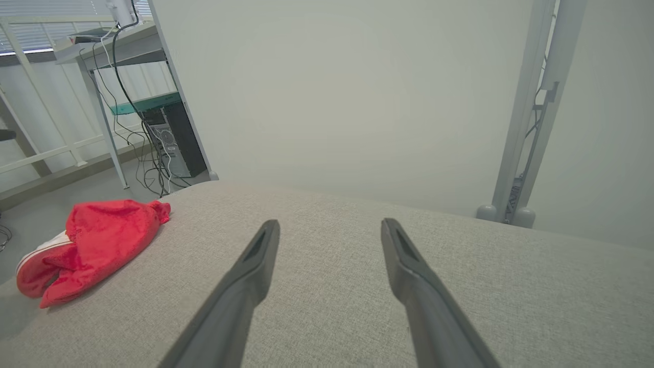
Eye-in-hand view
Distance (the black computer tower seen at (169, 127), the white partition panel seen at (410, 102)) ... 1.514 m.
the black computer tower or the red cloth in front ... The red cloth.
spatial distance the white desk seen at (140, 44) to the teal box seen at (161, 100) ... 0.535 m.
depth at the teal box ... 1.448 m.
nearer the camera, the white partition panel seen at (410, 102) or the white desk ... The white partition panel.
